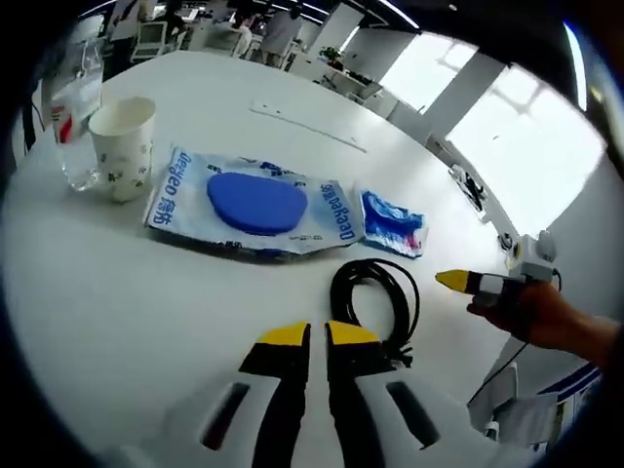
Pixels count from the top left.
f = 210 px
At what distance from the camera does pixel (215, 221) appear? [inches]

~6.5 inches

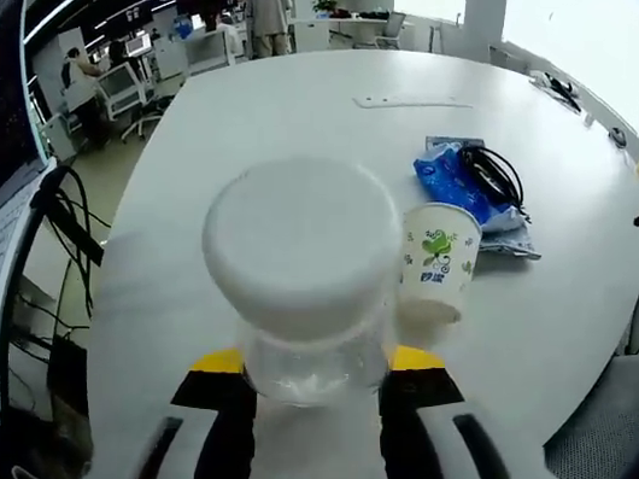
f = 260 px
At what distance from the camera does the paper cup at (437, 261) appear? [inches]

~6.6 inches

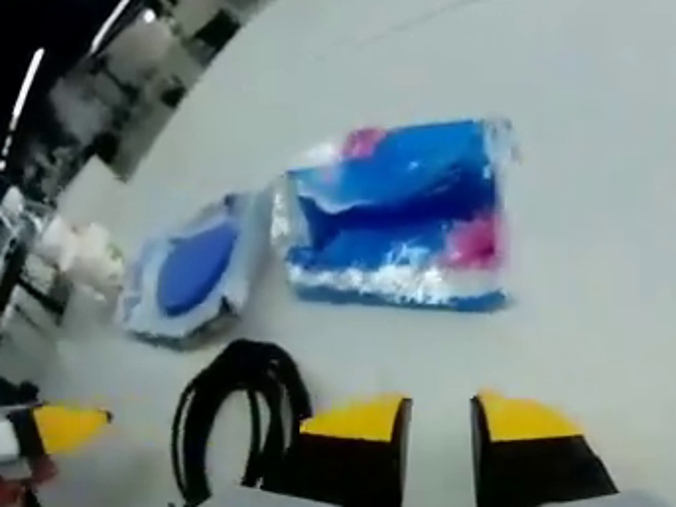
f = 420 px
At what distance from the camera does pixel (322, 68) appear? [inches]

~16.3 inches

